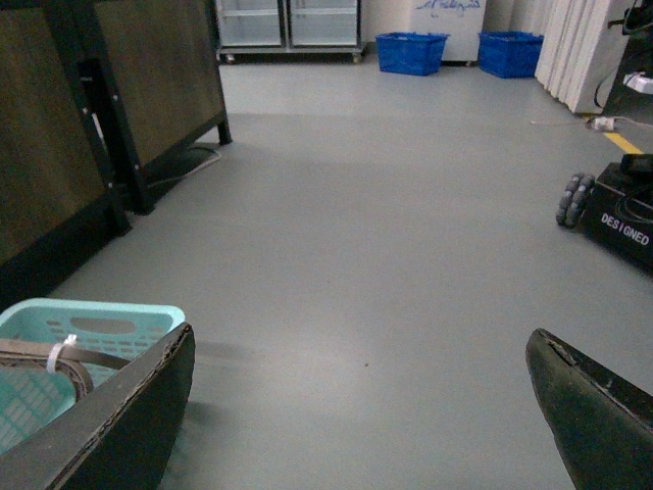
Input: How far off is the wheeled black machine seen at 618,210 from whoever took this picture in mm?
Output: 1030
Input: The spot at 238,473 is how far from the camera in mm?
Output: 610
Input: Of the spot at 104,449 and the spot at 608,213, which one is farther from the camera?
Output: spot at 608,213
Input: Looking at this photo, what's the depth of the spot at 550,370 in mm?
Output: 89
Input: What's the camera depth reading for the spot at 622,200 in mm?
Output: 1017
Input: How far is the spot at 69,434 from me, looking through this camera in mm?
Output: 63
Input: Given 200 mm, is the spot at 165,410 nearer the camera than that? Return a boolean.
Output: True
